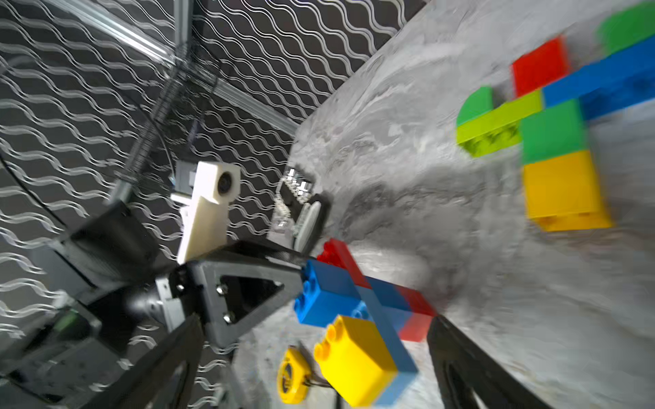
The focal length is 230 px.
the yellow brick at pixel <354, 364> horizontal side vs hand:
Right
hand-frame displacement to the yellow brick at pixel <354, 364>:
0.019 m right, then 0.042 m down, then 0.012 m forward
